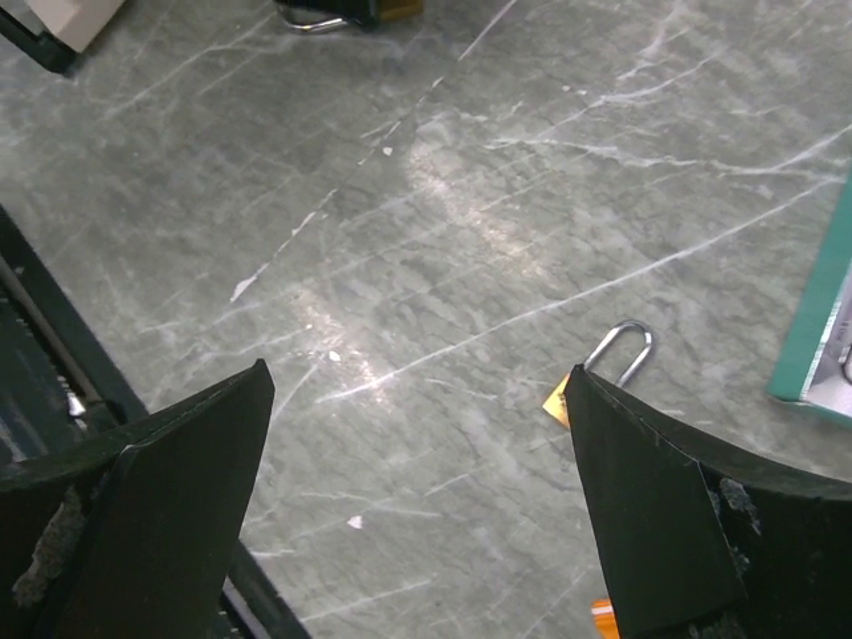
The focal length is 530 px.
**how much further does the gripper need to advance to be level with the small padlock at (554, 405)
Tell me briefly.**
7.4 centimeters more.

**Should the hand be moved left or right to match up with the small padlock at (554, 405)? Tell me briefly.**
Right, no doubt.

